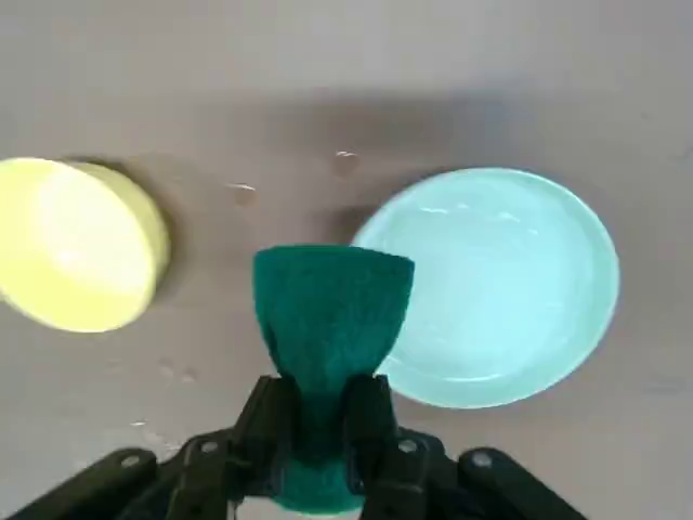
How far does pixel (x=251, y=347) sit from the small yellow dish @ (x=76, y=244)? Tell me briefly. Close to 15.0 centimeters.
How far off is the small yellow dish @ (x=76, y=244) from whoever took this picture? Tell me briefly. About 30.4 centimeters from the camera.
Can you tell me whether pixel (x=251, y=347) or pixel (x=536, y=238) is closer to the camera? Tell me briefly. That would be pixel (x=536, y=238).
What's the camera's distance to pixel (x=605, y=486)? Tell me briefly. It's about 36.9 centimeters away.
